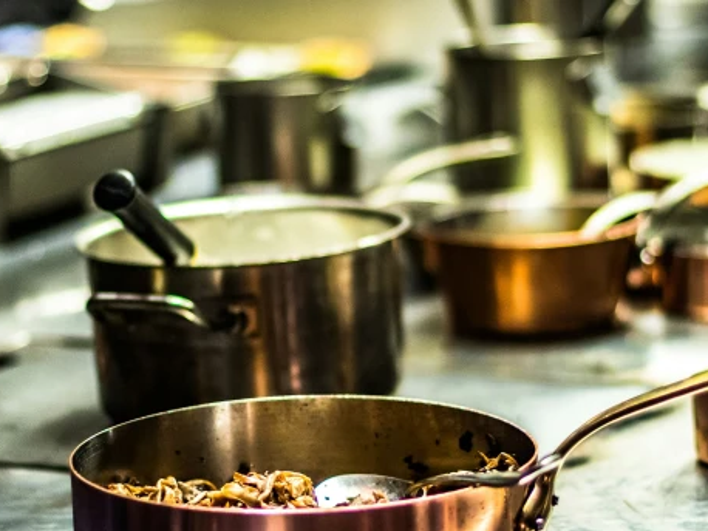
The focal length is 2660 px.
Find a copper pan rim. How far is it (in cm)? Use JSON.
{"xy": [286, 514], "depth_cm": 110.5}
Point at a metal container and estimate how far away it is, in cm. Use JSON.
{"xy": [248, 303], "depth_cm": 142.3}
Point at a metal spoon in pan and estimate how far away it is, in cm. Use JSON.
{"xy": [603, 419], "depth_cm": 119.1}
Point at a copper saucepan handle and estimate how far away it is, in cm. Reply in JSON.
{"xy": [657, 397], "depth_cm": 118.3}
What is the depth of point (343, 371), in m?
1.471
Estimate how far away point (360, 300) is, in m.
1.466
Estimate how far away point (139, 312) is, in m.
1.423
